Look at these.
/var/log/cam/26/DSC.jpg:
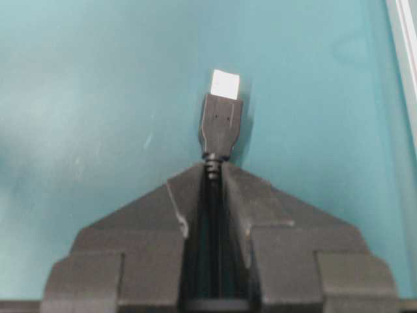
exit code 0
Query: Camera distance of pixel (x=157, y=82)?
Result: About 15.8 cm
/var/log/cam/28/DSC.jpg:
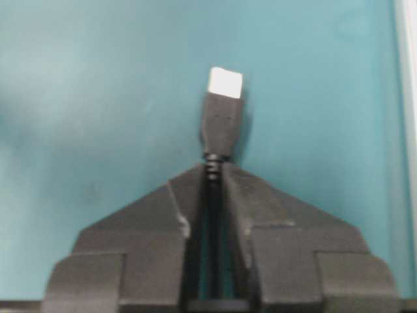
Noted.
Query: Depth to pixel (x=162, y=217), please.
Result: About 9.3 cm
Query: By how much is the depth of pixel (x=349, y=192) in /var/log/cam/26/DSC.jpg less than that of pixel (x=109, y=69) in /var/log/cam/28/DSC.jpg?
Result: 2.4 cm
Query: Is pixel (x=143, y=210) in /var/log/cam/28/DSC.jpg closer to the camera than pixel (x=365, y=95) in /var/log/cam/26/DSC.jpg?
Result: Yes
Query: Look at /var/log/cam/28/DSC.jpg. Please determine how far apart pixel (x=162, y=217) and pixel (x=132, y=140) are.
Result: About 7.1 cm
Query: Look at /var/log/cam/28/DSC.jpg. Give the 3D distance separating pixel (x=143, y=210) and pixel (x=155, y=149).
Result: About 6.2 cm
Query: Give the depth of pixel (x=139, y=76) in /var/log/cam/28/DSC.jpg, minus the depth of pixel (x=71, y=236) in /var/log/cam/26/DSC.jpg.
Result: 2.3 cm
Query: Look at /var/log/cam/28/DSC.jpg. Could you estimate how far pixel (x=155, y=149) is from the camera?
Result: About 15.8 cm
